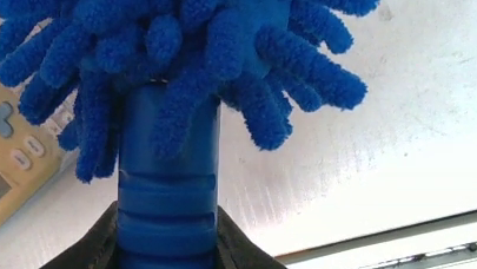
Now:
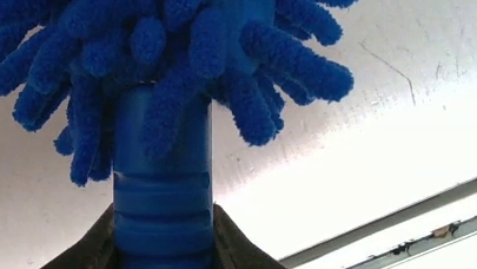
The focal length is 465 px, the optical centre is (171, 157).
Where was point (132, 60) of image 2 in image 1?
moved
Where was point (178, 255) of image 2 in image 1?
moved
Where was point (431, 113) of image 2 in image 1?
out of view
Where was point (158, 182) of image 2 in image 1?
moved
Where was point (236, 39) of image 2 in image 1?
moved
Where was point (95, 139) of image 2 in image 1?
moved
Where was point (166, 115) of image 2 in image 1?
moved
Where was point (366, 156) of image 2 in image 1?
out of view
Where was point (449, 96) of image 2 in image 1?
out of view
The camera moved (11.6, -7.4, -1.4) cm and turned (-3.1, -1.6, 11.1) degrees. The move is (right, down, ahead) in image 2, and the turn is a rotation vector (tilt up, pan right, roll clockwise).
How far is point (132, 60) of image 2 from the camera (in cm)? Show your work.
In image 1: it moved, so can't triangulate
Estimated depth: about 10.3 cm
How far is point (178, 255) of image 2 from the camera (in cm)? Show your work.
In image 1: it moved, so can't triangulate
Estimated depth: about 11.1 cm
